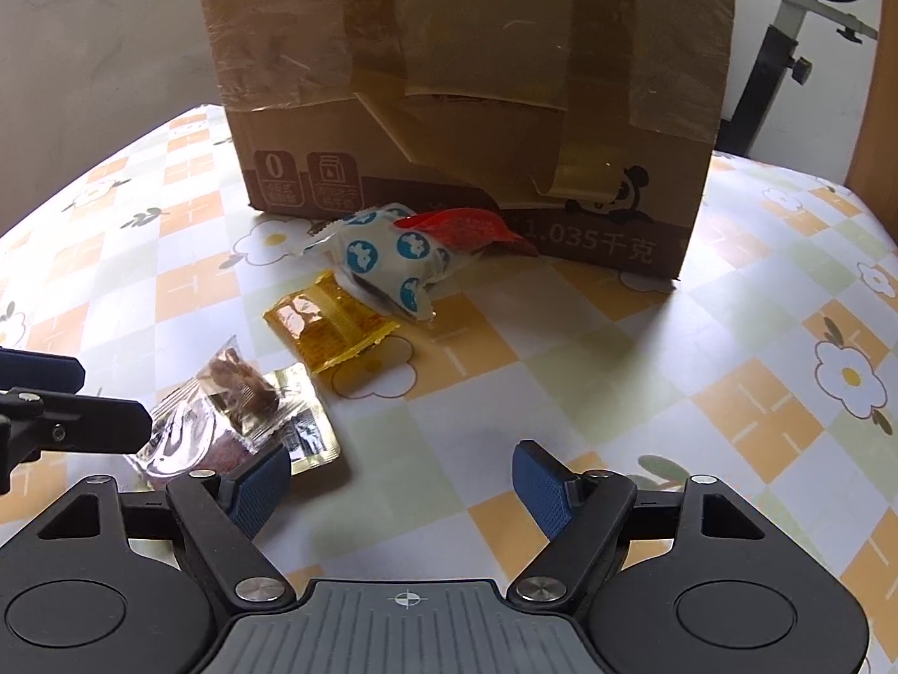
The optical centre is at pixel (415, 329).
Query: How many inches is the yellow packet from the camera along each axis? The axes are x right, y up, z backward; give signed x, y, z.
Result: (-1.5, 0.2, -8.6)
